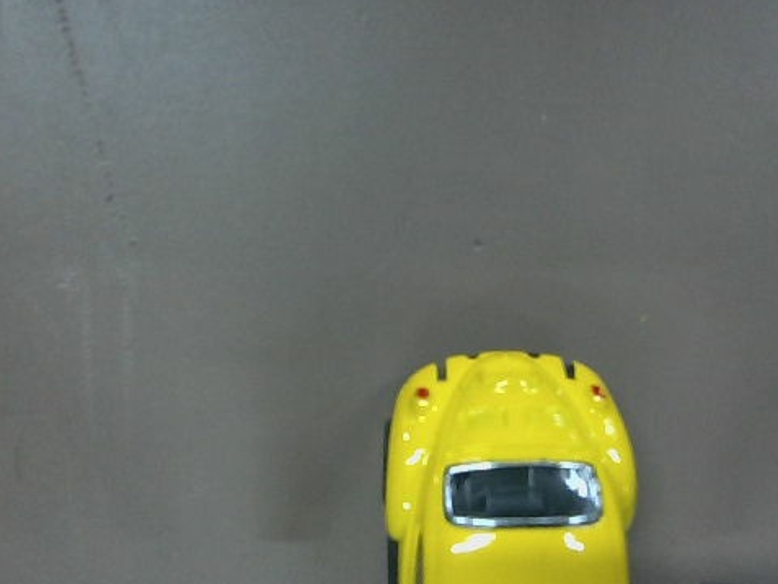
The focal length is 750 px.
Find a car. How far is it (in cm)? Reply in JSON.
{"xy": [512, 485], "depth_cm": 13.0}
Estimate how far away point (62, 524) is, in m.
0.161
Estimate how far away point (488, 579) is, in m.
0.126
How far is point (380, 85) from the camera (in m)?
0.151
